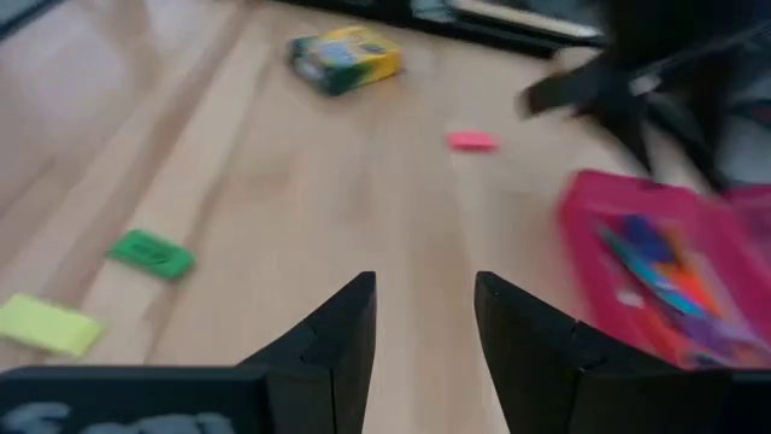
Cam view up-or-down from the gripper's centerline for the yellow eraser @ (x=39, y=323) = down
jaw tip to the green eraser @ (x=140, y=248) distance (centimeters) = 21
end effector lateral offset to the yellow eraser @ (x=39, y=323) (centimeters; positive means right) = -19
forward distance from the fingertips along the tool axis to the yellow eraser @ (x=39, y=323) (centimeters) = 7
